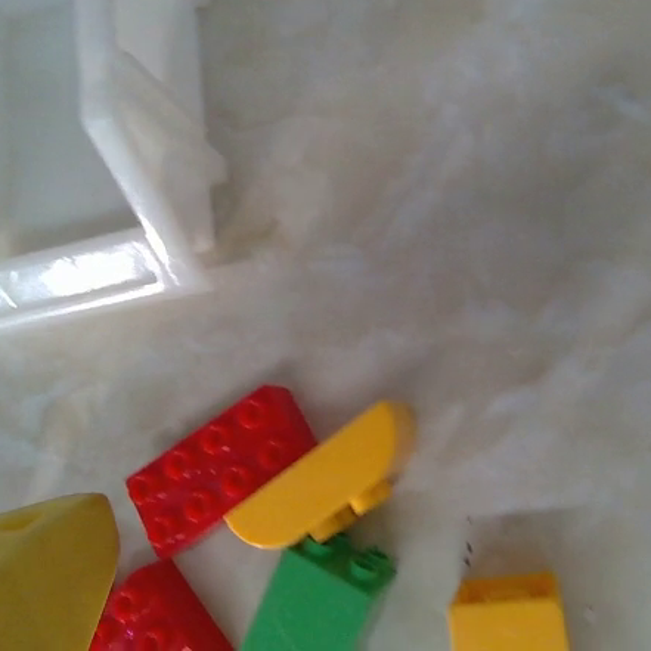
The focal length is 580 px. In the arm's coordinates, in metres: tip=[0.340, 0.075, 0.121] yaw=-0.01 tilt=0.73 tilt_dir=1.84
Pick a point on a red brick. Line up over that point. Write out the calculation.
Red brick: pixel (222, 467)
Going straight down, the gripper lands at: (479, 483)
Gap right in the image: about -0.085 m
Gap up in the image: about 0.005 m
Image right, in the arm's axes = (cos(yaw), sin(yaw)) = (cos(-0.01), sin(-0.01)) = (1.000, -0.010)
Image up, in the arm's axes = (-sin(yaw), cos(yaw)) = (0.010, 1.000)
Move = gap right * image right + gap up * image up = -0.085 * (1.000, -0.010) + 0.005 * (0.010, 1.000) = (-0.085, 0.006) m
Target = tip + move = (0.340, 0.075) + (-0.085, 0.006) = (0.255, 0.081) m
Length of the move = sqrt((-0.085)^2 + 0.006^2) = 0.085 m
Lined up before moving (within 0.02 m)? 0.085 >= 0.02, so no
